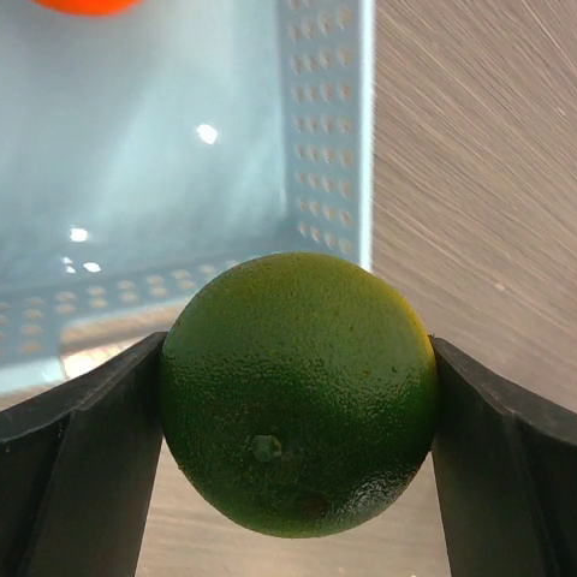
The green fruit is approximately 68mm in width.
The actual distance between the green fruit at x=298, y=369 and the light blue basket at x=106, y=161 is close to 192mm.
